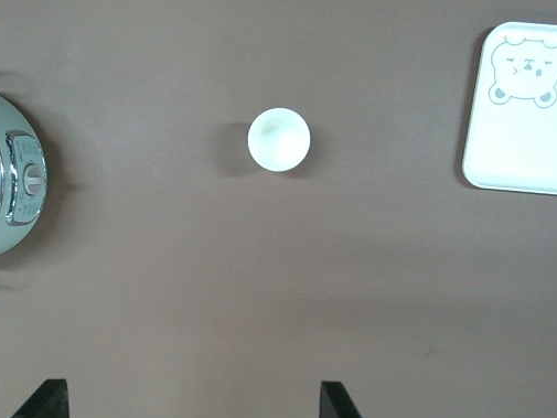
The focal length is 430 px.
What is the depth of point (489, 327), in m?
0.639
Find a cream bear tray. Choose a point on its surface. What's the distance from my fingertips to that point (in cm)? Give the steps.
Where the fingertips would meet: at (194, 404), depth ≈ 16.4 cm
Cream bear tray: at (517, 150), depth ≈ 59.2 cm
Ahead = object depth - fingertip depth = 59.2 - 16.4 = 42.8 cm
Right of the fingertips ≈ 42.6 cm
Down from the fingertips ≈ -19.2 cm
Total distance = √(ahead² + right² + down²) = √(42.8² + 42.6² + (-19.2)²) = 63.4 cm
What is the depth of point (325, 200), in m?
0.620
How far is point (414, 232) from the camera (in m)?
0.622
